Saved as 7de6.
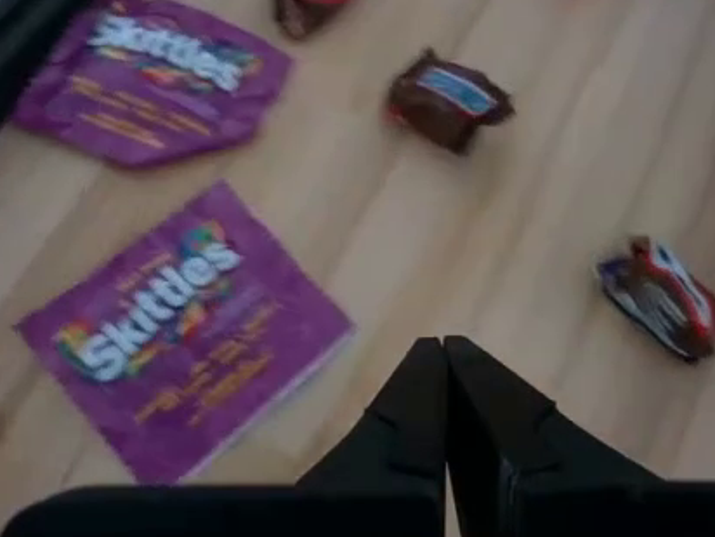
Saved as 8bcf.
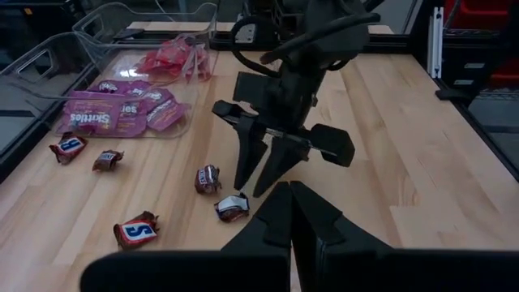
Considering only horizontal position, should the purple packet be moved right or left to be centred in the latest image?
Right.
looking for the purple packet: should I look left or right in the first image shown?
Left.
